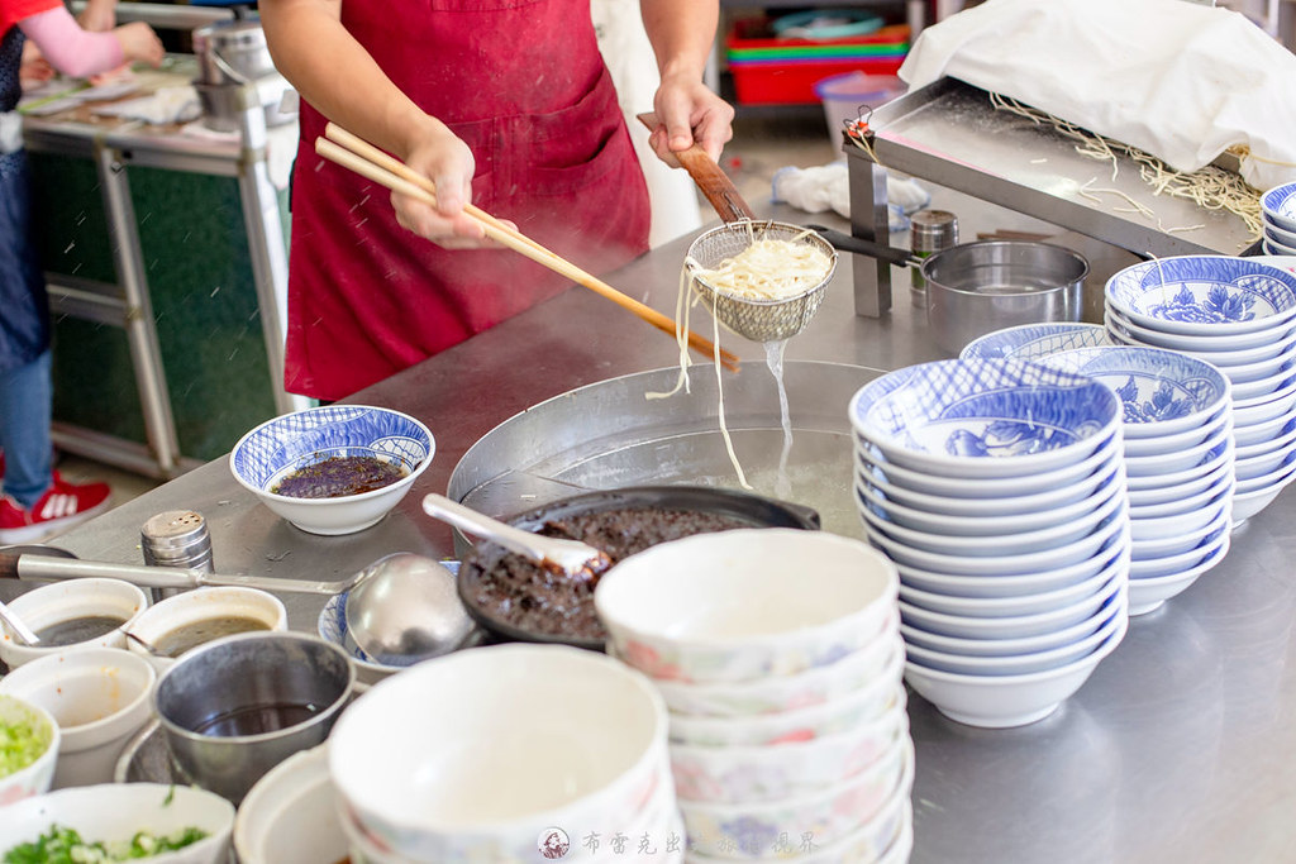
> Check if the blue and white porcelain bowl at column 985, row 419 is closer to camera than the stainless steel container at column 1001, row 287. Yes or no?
yes
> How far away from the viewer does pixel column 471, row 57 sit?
6.3 ft
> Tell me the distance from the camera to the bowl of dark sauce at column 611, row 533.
4.2 ft
